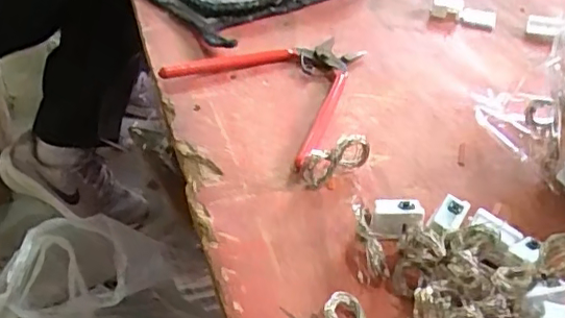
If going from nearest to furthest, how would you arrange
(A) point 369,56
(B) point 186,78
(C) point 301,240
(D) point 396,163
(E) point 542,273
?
(E) point 542,273
(C) point 301,240
(D) point 396,163
(B) point 186,78
(A) point 369,56

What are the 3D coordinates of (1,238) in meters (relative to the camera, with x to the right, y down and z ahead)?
(-0.490, 0.138, 1.051)

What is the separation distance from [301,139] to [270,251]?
0.343 ft

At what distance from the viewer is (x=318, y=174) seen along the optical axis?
368mm

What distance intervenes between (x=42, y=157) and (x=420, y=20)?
711 millimetres

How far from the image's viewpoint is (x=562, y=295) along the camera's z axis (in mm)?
298

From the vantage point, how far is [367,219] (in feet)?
1.09

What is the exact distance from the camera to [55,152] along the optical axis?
3.281ft

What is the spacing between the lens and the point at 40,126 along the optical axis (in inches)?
39.04

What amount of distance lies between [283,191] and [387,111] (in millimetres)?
114

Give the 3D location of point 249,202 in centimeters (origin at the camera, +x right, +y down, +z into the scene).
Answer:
(-1.9, 2.6, 35.2)

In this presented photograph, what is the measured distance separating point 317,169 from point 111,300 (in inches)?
16.38

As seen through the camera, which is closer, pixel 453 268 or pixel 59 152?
pixel 453 268

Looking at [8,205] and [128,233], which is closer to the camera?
[128,233]

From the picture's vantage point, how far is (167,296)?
774mm

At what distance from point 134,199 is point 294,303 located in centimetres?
82.2

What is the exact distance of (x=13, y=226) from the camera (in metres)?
1.05

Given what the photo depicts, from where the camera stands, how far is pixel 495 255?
1.004 ft

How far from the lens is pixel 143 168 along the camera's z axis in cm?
111.8

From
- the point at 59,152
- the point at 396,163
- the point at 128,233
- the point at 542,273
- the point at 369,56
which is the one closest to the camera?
the point at 542,273

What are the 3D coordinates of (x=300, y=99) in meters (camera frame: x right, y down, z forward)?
(0.013, -0.044, 0.447)

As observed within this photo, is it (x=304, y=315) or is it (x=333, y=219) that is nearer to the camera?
(x=304, y=315)

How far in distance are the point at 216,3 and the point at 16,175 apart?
0.67 meters
